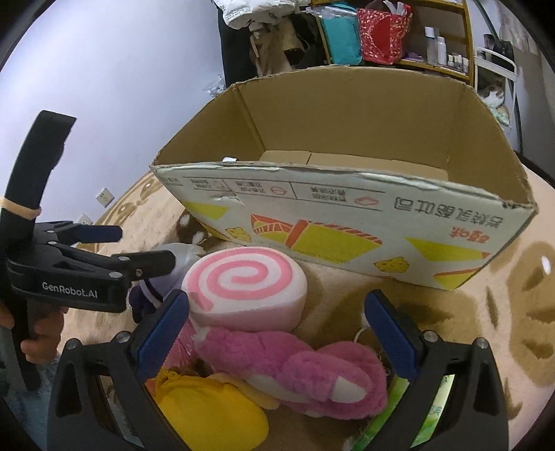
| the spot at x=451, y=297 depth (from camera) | 4.8 inches. |
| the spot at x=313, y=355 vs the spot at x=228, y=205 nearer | The spot at x=313, y=355. |
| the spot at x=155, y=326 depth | 2.8 inches. |
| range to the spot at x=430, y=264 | 4.3 inches. |
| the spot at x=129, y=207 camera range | 14.6 inches. |
